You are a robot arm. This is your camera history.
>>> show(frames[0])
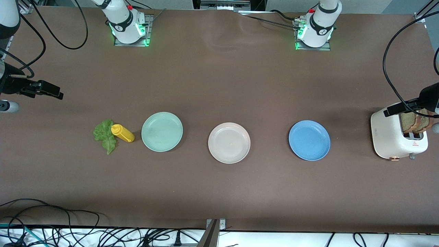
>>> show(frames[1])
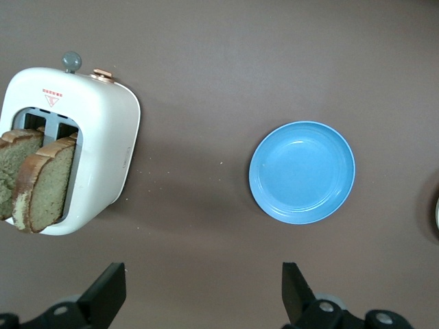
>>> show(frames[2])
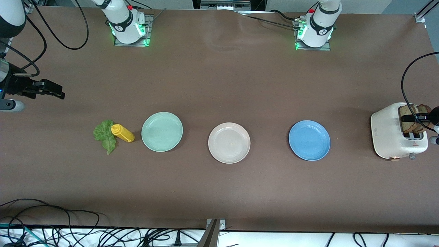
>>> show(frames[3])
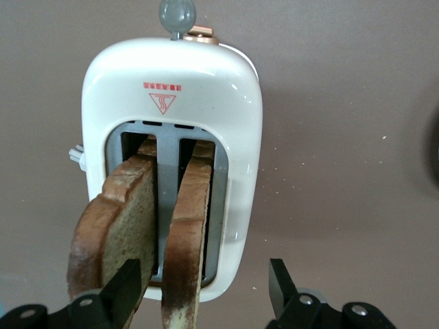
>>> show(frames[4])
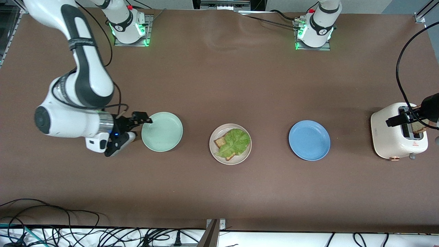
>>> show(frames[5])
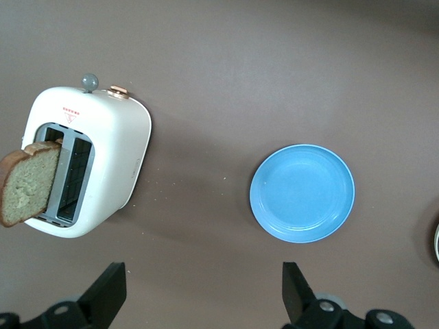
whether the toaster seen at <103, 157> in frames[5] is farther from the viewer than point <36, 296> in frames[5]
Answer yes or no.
No.

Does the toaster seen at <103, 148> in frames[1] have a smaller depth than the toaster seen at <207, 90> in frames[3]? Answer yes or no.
No.

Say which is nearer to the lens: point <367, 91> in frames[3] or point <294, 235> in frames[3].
Point <367, 91> in frames[3].

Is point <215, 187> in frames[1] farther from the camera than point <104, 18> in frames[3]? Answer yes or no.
Yes.

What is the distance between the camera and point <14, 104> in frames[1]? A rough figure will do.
33 cm.

